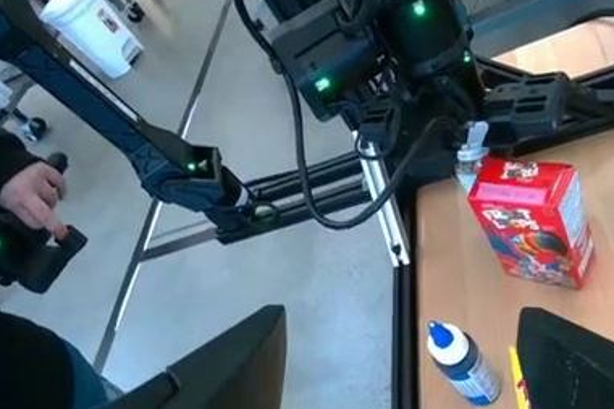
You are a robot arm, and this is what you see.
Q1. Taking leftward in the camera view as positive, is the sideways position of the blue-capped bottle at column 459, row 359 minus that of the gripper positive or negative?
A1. Negative

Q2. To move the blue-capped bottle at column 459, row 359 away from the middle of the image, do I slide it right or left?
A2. Right

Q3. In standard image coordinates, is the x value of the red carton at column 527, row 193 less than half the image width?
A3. No

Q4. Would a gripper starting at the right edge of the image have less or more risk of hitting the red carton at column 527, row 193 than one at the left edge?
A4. More

